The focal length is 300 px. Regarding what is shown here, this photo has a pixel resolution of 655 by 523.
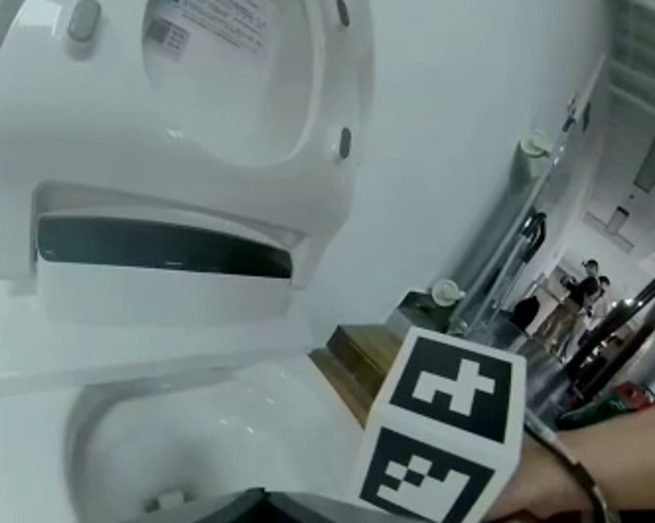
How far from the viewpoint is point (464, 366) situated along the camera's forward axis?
145mm

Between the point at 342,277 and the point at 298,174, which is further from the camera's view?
the point at 342,277

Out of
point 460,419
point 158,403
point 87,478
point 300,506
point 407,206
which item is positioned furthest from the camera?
point 407,206

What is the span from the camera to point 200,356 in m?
0.283

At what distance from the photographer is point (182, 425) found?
13.38 inches

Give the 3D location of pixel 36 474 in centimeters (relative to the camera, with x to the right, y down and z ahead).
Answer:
(-19.6, 13.6, 10.5)

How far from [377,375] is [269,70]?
935mm

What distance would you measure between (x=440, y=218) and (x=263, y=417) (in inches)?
41.08

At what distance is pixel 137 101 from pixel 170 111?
0.098 meters

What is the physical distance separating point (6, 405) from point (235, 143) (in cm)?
35.3

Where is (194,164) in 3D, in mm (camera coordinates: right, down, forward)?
(-113, -91, 252)

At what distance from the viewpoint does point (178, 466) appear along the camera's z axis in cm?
31.8

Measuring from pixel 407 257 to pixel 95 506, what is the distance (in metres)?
1.183

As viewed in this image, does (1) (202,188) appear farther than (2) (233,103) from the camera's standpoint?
No

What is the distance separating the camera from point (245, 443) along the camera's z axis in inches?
14.60

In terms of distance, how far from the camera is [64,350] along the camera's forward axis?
0.597ft

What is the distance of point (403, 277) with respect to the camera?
1.257 m

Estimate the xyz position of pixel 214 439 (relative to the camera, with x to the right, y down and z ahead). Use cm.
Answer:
(-16.0, 25.8, 36.0)

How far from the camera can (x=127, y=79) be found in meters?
0.192

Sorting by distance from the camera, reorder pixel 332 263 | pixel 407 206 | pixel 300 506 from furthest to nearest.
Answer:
pixel 407 206 → pixel 332 263 → pixel 300 506

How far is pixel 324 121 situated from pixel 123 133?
0.236 m

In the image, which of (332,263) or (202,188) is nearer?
(202,188)

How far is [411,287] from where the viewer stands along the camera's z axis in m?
1.361
